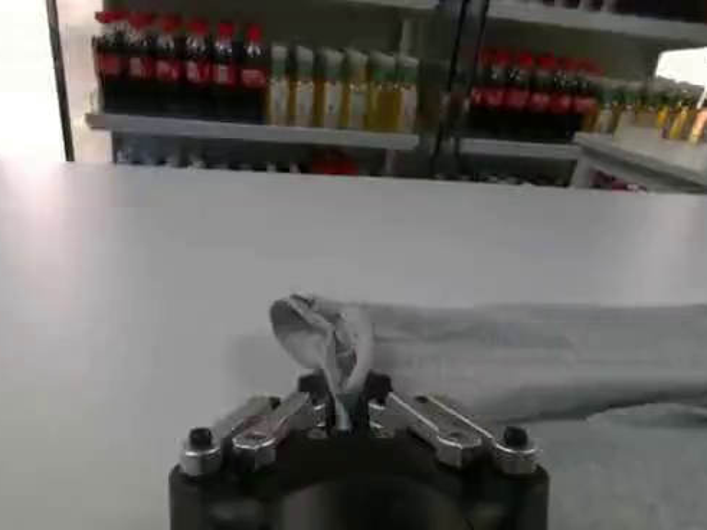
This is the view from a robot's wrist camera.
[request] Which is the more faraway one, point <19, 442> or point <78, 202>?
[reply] point <78, 202>
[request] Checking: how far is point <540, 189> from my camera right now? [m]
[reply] around 0.650 m
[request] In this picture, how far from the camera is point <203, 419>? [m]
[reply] around 0.200 m
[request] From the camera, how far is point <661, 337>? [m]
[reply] around 0.308 m
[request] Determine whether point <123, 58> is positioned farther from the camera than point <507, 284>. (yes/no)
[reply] yes
